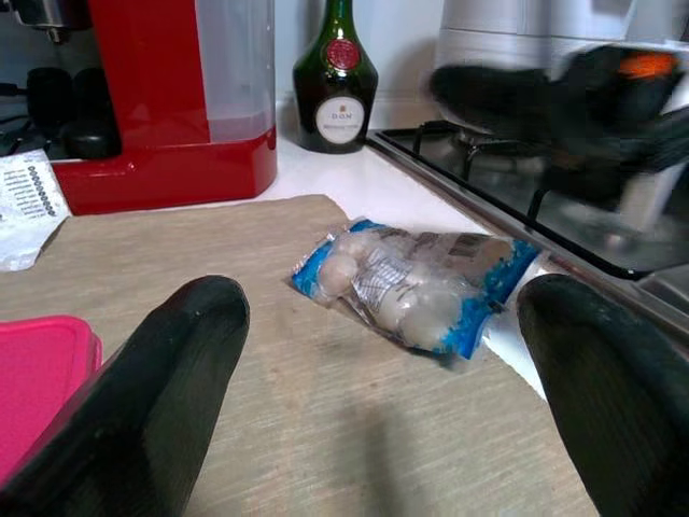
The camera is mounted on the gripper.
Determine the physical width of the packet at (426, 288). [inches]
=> Probably around 5.0 inches.
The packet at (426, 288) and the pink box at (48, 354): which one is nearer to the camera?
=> The pink box is closest.
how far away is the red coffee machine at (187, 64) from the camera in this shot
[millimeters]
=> It's roughly 319 millimeters from the lens.
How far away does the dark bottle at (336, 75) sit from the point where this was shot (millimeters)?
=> Around 484 millimeters.
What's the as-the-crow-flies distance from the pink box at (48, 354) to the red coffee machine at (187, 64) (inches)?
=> Estimated: 8.9 inches.
